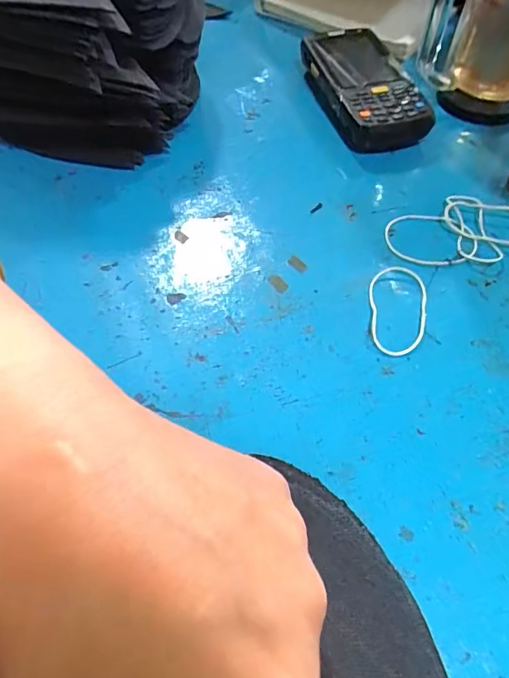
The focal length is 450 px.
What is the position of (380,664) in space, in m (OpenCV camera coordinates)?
(0.041, 0.105, 0.147)

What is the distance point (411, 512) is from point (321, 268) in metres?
0.157

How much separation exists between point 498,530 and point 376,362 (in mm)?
100

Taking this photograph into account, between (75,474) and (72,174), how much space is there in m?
0.319

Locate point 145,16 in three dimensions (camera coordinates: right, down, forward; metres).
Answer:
(-0.074, -0.220, 0.310)

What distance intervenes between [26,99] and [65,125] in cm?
2.9

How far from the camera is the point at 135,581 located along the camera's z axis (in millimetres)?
86

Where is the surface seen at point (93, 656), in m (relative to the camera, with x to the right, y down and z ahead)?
(-0.030, 0.059, 0.083)

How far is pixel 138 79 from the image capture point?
307mm

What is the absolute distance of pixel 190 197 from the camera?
1.104 feet

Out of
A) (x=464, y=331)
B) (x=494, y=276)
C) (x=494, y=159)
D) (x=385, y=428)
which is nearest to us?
(x=385, y=428)

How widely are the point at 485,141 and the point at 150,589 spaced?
0.443m

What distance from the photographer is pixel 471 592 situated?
195 mm

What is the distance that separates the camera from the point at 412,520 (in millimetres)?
212

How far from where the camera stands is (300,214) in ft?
1.065

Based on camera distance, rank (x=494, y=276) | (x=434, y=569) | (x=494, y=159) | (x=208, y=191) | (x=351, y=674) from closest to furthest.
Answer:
1. (x=351, y=674)
2. (x=434, y=569)
3. (x=494, y=276)
4. (x=208, y=191)
5. (x=494, y=159)

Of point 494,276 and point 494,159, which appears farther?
point 494,159

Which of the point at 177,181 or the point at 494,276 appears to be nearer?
the point at 494,276

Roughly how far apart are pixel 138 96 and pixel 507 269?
0.272 metres

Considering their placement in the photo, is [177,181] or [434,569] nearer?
[434,569]

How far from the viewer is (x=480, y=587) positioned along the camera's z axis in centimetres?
19.6

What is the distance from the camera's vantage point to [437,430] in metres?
0.237

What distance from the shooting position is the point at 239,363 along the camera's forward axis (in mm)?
259
